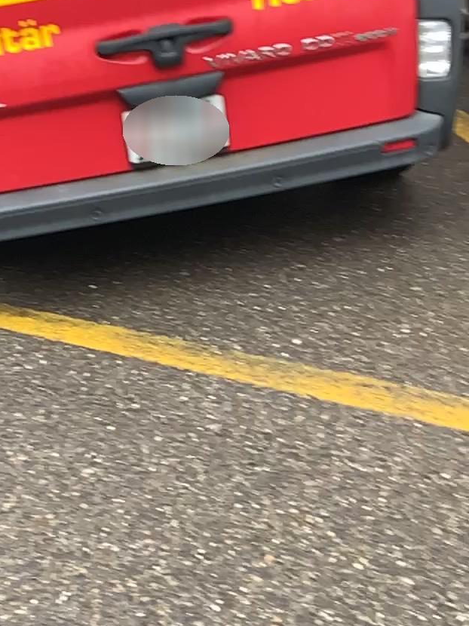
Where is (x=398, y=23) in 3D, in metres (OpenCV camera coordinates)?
(0.49, -0.87, 3.68)

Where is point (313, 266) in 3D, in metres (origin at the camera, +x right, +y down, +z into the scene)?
(0.25, -0.14, 3.80)

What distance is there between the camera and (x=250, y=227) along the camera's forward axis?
163 inches

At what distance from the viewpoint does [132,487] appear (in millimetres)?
2755

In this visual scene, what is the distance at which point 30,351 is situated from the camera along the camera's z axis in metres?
3.45

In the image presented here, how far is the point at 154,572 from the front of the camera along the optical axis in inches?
96.9

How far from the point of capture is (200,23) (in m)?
3.52

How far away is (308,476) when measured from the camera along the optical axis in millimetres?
2729

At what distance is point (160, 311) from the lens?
3.61 meters

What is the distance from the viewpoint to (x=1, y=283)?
3.90 m

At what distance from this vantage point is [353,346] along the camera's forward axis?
10.8 ft
